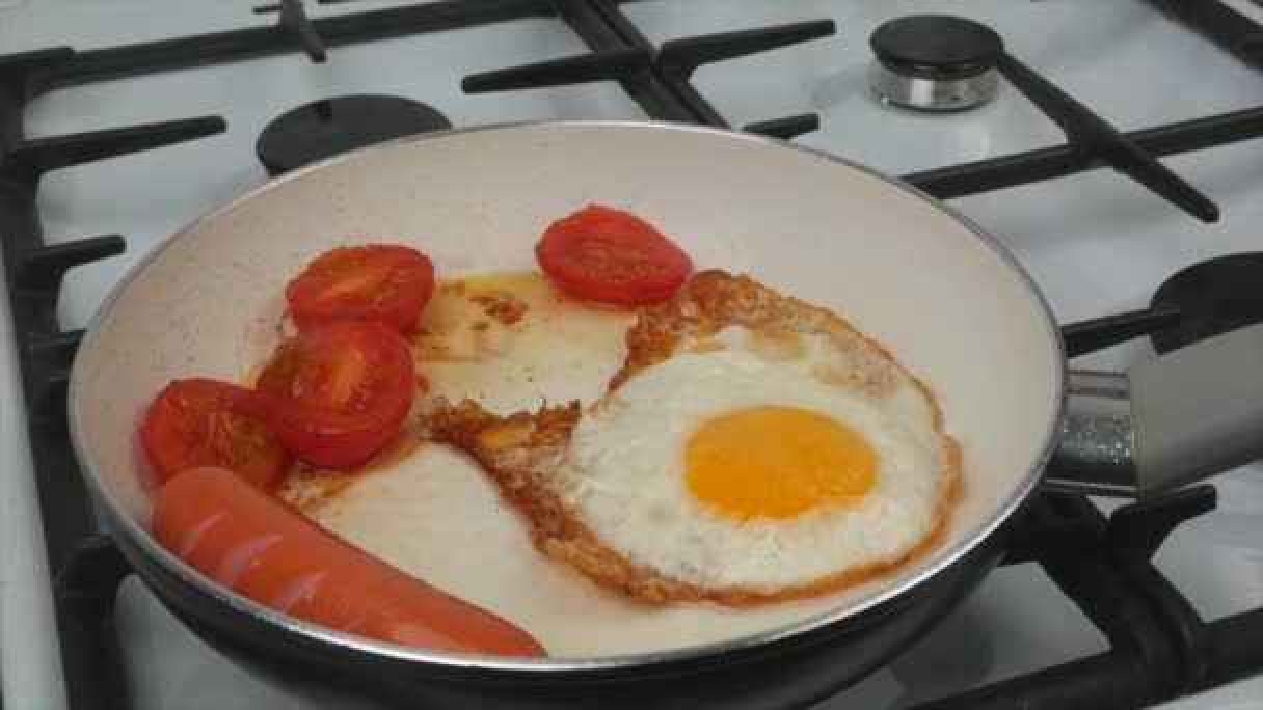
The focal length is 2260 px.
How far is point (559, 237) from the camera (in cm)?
67.9
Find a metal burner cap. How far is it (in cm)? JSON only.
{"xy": [935, 63], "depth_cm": 78.3}
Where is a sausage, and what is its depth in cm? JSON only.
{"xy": [314, 571], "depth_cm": 52.1}
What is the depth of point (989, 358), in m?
0.616
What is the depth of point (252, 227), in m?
0.660
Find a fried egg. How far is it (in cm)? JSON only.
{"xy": [728, 455], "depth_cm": 59.1}
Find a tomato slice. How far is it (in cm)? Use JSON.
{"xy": [337, 391], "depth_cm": 61.2}
